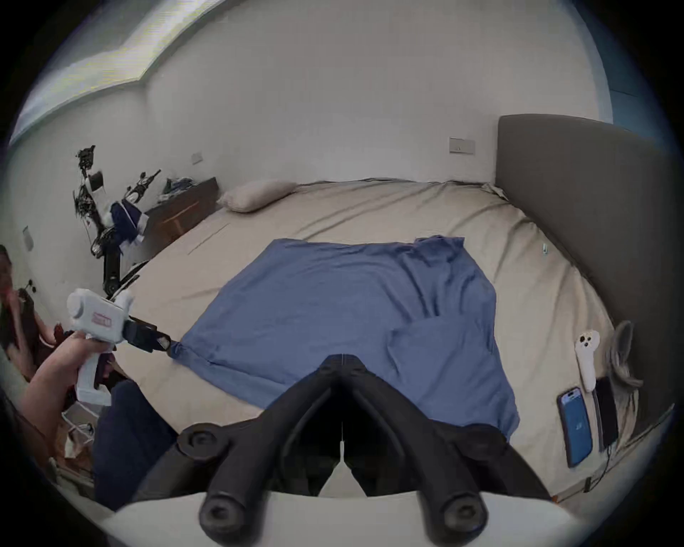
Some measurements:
(1) Depth of the spot at pixel column 373, row 136 minus depth of the spot at pixel column 312, row 363? [mm] Digits only.
Solution: 771
(2) Between the spot at pixel column 229, row 412 and the spot at pixel column 445, row 253, which is nearer the lens?
Solution: spot at pixel column 229, row 412
(3) Depth-wise, which is further back, the spot at pixel column 256, row 128 or the spot at pixel column 271, row 349?
Solution: spot at pixel column 256, row 128
